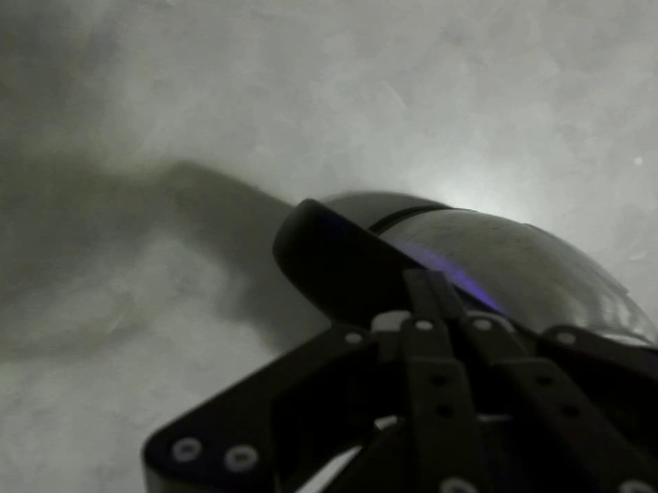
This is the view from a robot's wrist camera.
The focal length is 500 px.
The distance from the camera to the surface at (43,124) is 36.1 cm.
From the lens, the surface at (466,137) is about 38.9 cm away.
The surface at (466,137) and the surface at (637,194) are 15.3 cm apart.
The distance from the surface at (116,471) to the surface at (43,124) is 27.0 cm.
A string stretched from the surface at (223,209) to the surface at (272,228) would measure 3.9 cm.
From the lens, the surface at (185,149) is about 37.2 cm away.
